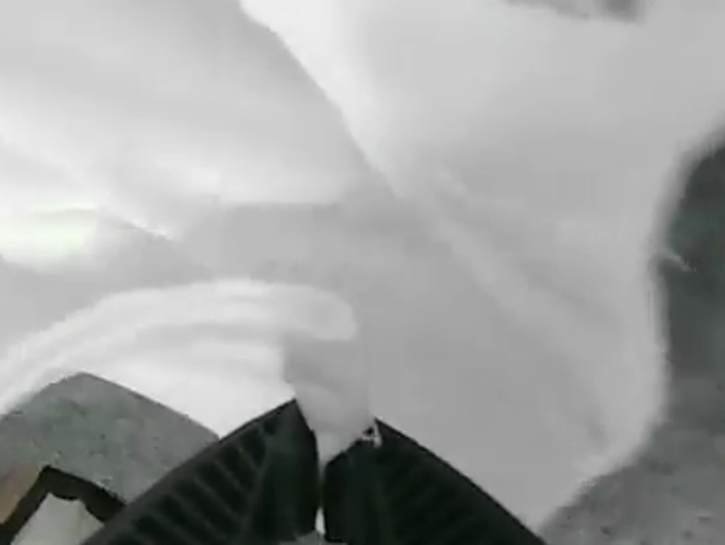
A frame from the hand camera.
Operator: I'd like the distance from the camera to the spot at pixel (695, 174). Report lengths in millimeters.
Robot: About 114 mm.
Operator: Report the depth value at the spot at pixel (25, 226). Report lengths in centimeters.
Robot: Its depth is about 14.7 cm.
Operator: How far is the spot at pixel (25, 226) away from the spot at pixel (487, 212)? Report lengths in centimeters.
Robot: Around 7.8 cm.
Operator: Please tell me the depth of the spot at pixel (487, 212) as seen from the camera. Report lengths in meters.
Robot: Roughly 0.121 m.
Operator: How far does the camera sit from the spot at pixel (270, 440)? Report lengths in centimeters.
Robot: Depth: 12.0 cm.
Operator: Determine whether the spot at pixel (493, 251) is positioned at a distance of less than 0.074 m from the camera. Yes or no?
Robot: no
